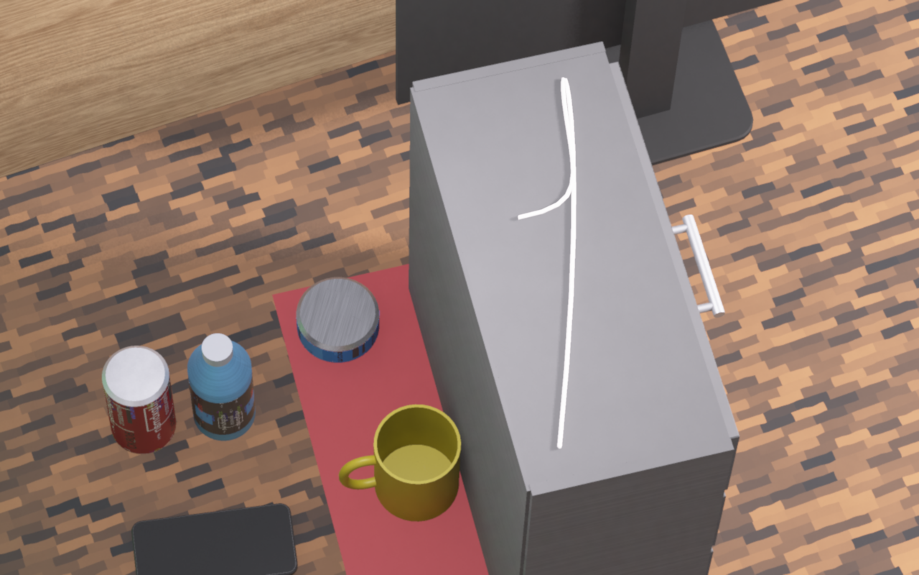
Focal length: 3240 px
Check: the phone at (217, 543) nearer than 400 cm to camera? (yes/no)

yes

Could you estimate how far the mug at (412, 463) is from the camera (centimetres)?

about 327 cm

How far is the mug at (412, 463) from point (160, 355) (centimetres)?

about 28 cm

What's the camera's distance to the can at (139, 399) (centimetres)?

about 316 cm

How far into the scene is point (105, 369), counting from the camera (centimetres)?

about 318 cm

